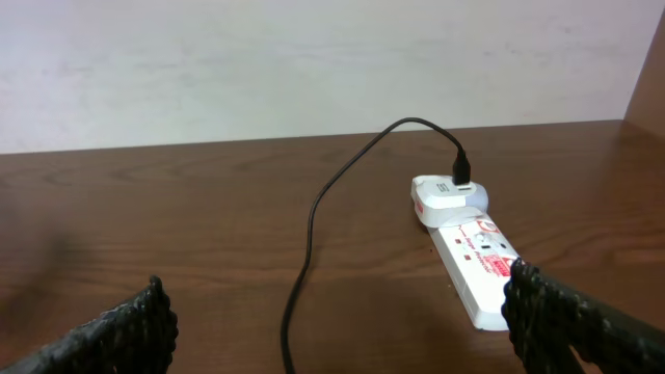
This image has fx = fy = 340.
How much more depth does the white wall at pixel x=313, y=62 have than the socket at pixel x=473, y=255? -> ~245 mm
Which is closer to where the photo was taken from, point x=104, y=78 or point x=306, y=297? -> point x=306, y=297
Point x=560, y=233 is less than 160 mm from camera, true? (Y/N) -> N
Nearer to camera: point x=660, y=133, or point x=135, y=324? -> point x=135, y=324
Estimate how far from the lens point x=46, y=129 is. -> ~585 mm
